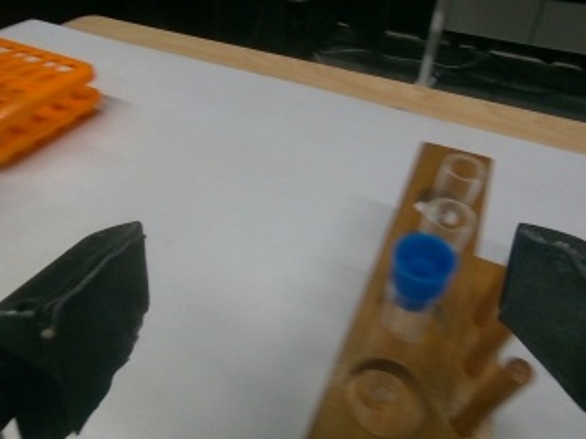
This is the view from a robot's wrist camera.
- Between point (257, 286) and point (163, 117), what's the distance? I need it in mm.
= 220
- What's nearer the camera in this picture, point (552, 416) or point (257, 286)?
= point (552, 416)
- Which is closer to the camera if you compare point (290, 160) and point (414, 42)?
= point (290, 160)
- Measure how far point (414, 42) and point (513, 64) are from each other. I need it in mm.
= 475
